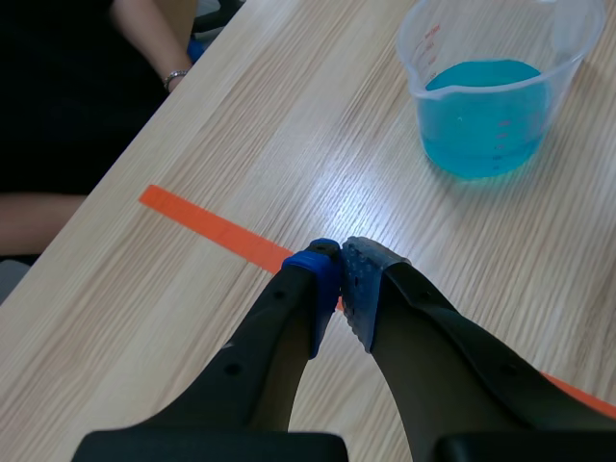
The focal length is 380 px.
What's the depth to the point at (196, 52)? Roughly 175.8 cm.
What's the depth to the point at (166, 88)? Roughly 59.4 cm.
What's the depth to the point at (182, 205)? Roughly 32.2 cm.
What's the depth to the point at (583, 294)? Roughly 20.2 cm.
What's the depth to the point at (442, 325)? Roughly 7.1 cm.
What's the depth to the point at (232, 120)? Roughly 34.9 cm.
